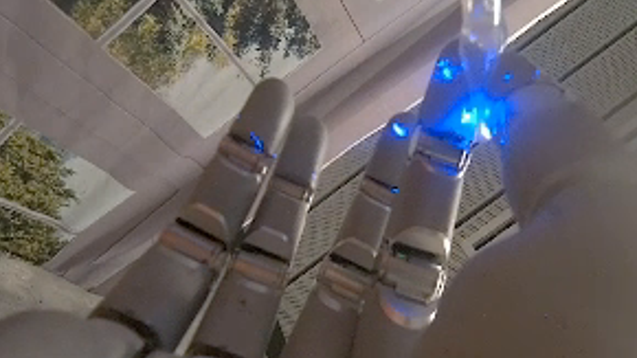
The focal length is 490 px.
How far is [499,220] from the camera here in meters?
1.422

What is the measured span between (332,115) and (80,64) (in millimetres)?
367

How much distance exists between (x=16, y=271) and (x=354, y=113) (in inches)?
24.55

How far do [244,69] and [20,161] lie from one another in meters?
0.338

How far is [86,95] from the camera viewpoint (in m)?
0.730

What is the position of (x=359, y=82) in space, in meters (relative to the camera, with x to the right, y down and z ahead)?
(0.072, -0.142, 0.845)

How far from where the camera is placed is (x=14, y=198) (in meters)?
0.794

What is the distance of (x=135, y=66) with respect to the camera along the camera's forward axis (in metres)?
0.725

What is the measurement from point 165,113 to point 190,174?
0.119 metres

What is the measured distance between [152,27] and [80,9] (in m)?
0.081

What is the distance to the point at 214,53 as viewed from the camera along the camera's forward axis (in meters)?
0.747

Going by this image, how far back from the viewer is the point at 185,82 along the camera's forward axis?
2.498ft

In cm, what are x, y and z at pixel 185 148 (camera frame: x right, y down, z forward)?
(-20.8, -3.9, 83.1)

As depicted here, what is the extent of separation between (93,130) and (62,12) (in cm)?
16.0

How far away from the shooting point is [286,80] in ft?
2.652

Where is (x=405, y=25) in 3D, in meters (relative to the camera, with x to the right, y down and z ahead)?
(0.141, -0.218, 0.811)

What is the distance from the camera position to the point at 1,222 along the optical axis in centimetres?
81.2

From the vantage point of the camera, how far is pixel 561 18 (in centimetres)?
169.2
